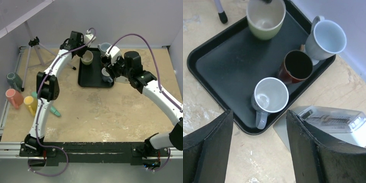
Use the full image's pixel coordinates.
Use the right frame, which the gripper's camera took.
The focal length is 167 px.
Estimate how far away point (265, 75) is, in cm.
42.1
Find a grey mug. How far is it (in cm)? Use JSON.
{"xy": [271, 95], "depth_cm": 37.9}
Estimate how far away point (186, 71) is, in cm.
37.8
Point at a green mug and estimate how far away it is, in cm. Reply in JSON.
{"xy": [266, 19], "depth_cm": 41.1}
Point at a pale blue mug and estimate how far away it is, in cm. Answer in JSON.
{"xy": [326, 37], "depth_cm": 41.1}
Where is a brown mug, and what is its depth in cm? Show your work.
Pixel: (297, 65)
Edge pixels: (287, 83), (305, 53)
Size in pixels = √((305 − 287)² + (83 − 53)²) = 35 px
Actual size ≈ 7.6 cm
Distance = focal length × actual size ÷ size in pixels = 167 × 7.6 ÷ 35 = 36.3 cm
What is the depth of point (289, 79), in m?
0.36
